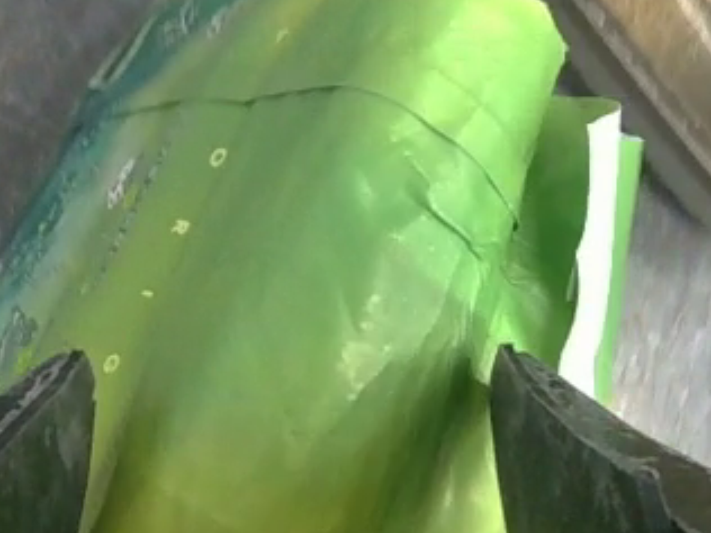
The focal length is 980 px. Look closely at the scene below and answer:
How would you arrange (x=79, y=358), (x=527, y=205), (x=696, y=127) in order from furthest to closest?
(x=696, y=127) > (x=527, y=205) > (x=79, y=358)

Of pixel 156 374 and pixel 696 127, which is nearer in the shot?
pixel 156 374

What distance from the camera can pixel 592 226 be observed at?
0.163m

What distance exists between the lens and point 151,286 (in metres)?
0.166

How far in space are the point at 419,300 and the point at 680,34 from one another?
0.263 metres

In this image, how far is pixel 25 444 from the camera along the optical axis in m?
0.111

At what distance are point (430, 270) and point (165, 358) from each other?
43 millimetres

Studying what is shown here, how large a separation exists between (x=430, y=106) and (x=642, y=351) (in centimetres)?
32.6

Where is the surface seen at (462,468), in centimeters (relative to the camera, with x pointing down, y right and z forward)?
(3.1, 1.6, 15.1)

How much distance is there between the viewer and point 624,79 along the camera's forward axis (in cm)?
38.4

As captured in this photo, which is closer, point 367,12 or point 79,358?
point 79,358

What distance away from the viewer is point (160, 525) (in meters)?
0.137

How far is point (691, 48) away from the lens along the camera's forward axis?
14.51 inches

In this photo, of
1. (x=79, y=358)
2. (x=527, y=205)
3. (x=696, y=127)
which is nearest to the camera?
(x=79, y=358)

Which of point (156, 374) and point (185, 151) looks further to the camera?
point (185, 151)

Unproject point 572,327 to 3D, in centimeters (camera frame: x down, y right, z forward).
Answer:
(1.0, 3.5, 16.1)

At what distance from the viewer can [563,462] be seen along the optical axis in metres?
0.113

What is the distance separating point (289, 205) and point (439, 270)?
2.5 cm

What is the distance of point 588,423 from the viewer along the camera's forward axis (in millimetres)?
114

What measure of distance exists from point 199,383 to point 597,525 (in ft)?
0.210

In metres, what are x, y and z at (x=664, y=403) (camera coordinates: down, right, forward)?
(0.063, 0.141, 0.455)

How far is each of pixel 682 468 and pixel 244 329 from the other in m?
0.067

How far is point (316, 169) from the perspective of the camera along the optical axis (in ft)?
0.499
